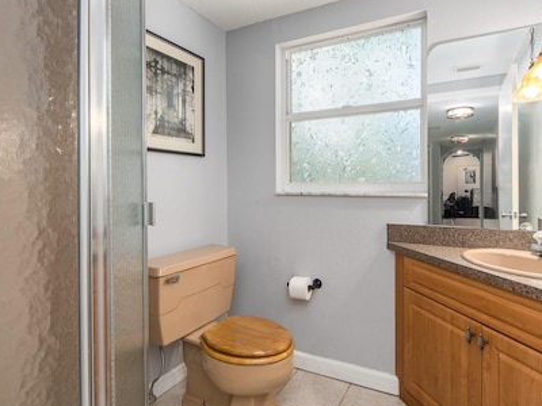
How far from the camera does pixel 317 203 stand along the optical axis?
1.94 meters

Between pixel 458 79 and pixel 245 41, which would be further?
pixel 245 41

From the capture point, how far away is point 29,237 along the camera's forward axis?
0.53m

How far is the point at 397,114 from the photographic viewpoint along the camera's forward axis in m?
1.76

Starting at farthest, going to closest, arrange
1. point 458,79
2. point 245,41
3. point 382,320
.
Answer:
point 245,41 > point 382,320 > point 458,79

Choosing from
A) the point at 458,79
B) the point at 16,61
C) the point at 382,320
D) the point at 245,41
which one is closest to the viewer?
the point at 16,61

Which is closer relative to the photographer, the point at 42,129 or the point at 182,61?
the point at 42,129

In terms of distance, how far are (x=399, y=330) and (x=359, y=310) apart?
235 millimetres

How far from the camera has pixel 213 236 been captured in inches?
86.3

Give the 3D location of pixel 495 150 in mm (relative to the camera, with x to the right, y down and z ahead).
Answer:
(1135, -265, 1459)

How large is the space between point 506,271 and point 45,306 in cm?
132

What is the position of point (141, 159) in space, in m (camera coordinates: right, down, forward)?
(-0.40, -0.15, 1.07)

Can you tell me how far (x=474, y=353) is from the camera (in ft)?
3.93

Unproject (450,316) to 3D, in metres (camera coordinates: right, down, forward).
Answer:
(0.77, 0.47, 1.32)

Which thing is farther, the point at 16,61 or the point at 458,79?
the point at 458,79

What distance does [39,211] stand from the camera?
0.54 meters

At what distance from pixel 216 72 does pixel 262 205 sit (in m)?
0.96

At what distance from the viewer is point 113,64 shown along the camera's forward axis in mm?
699

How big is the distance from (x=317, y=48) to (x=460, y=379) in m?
1.93

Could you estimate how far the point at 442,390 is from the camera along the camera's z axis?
139cm

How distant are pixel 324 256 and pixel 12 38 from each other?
1.71m

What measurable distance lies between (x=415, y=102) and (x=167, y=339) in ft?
5.82

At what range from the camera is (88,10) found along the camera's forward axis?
1.93 feet
